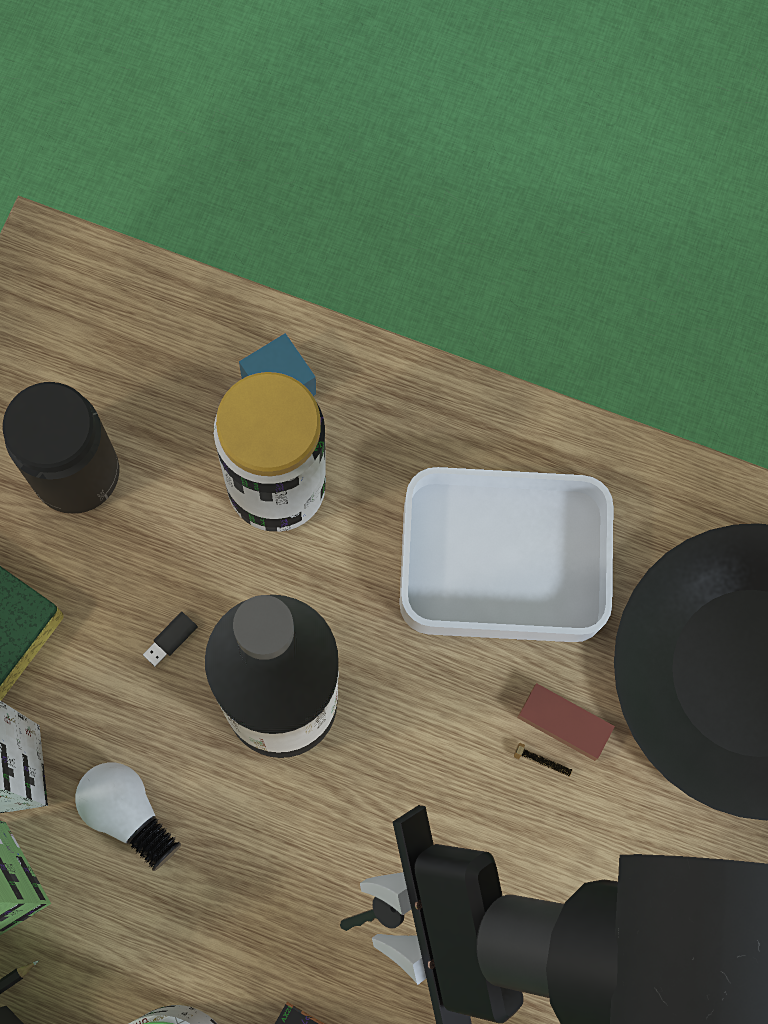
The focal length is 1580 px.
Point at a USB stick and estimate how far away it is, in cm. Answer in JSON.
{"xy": [170, 639], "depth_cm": 107.6}
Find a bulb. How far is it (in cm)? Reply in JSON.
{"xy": [124, 811], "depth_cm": 101.6}
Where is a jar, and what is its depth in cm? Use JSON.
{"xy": [61, 447], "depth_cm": 99.6}
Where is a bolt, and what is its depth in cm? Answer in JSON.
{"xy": [541, 760], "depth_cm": 106.6}
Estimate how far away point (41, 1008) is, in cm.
102.3
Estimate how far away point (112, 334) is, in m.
1.14
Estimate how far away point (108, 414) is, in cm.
112.3
